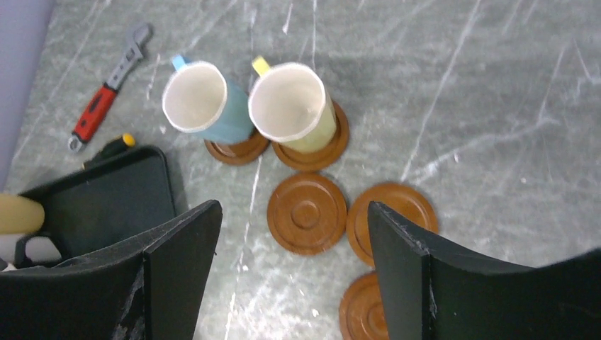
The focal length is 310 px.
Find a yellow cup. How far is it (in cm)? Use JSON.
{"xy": [290, 108], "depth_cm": 36.2}
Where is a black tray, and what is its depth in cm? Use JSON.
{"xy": [105, 203], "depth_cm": 50.7}
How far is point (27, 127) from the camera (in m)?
0.579
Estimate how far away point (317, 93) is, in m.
0.334
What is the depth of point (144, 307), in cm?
8.1
